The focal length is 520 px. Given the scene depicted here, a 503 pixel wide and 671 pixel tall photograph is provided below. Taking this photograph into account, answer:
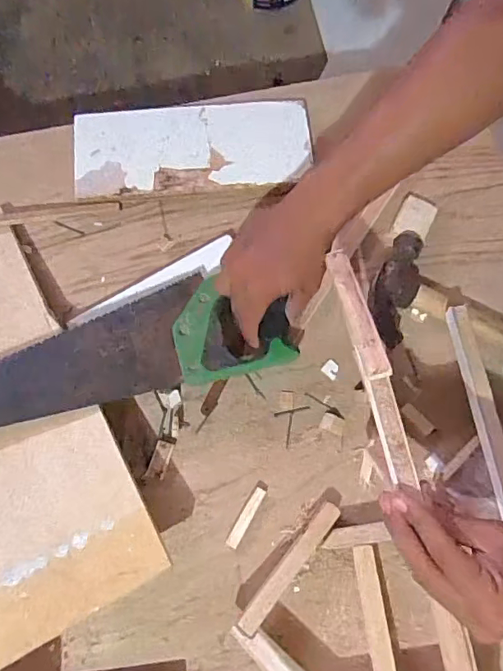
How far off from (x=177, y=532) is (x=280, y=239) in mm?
308

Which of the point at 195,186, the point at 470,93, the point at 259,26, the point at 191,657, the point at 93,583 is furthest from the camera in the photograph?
the point at 259,26

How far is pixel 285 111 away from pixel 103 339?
36.9cm

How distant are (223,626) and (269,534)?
0.310 ft

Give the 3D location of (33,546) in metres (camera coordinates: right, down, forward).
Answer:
(-0.192, 0.186, 0.458)

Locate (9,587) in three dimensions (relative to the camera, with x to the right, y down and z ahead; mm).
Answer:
(-207, 215, 443)

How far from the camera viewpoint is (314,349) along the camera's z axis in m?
0.583

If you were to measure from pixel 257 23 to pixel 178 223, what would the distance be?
143.7 cm

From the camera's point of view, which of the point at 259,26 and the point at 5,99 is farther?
the point at 259,26

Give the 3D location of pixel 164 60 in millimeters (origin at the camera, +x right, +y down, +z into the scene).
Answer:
(-267, -846, 1597)

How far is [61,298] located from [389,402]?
38.7 centimetres

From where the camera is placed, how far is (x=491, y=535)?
35.5cm

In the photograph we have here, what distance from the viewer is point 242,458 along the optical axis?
545 mm

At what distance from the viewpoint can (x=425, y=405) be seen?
56.5cm

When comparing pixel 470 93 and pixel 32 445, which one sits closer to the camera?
pixel 470 93

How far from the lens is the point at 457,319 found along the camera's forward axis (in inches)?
21.63

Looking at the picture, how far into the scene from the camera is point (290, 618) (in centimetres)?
52.2

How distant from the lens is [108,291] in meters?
0.593

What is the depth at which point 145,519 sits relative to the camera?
470 mm

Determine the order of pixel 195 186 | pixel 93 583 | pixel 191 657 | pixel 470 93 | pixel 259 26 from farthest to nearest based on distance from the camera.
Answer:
pixel 259 26, pixel 195 186, pixel 191 657, pixel 93 583, pixel 470 93

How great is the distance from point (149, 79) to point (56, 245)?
1.202m

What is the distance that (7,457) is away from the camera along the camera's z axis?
486 millimetres

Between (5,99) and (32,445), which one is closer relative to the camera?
(32,445)
